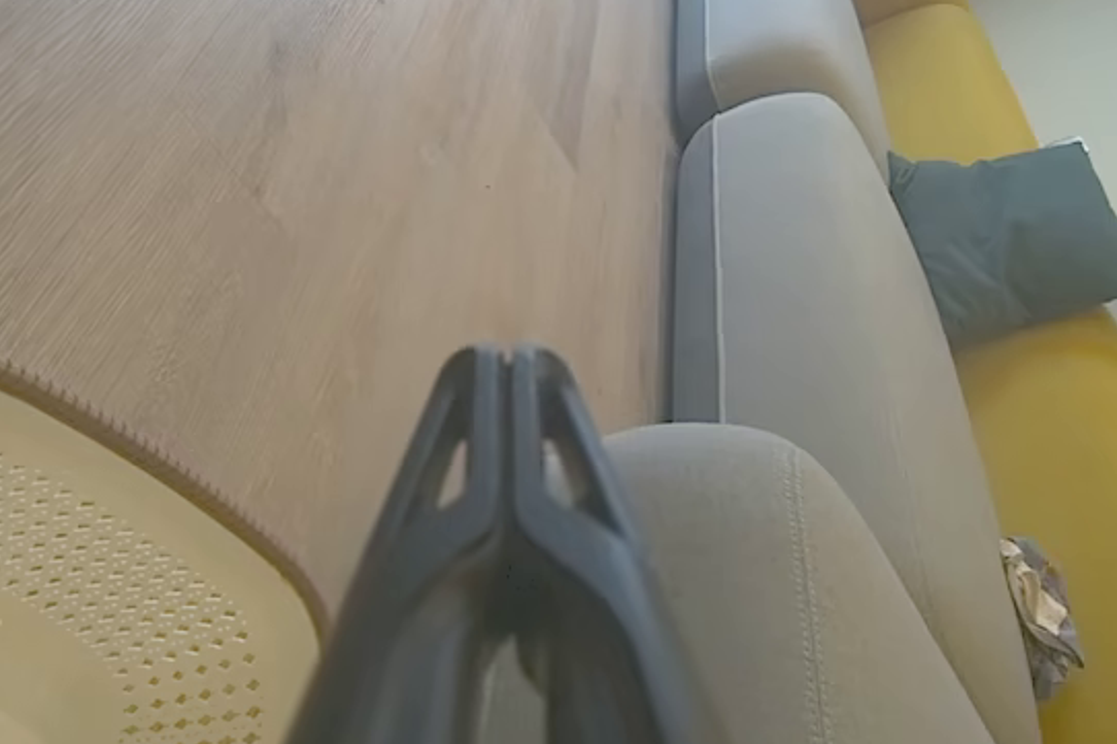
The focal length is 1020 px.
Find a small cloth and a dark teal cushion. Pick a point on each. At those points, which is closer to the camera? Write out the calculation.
Small cloth: at (1039, 590), depth ≈ 134.7 cm
Dark teal cushion: at (1029, 256), depth ≈ 186.2 cm
Depths: 134.7 < 186.2
Answer: small cloth
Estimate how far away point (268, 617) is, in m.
0.514
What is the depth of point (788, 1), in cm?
202.3
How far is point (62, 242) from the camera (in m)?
0.630
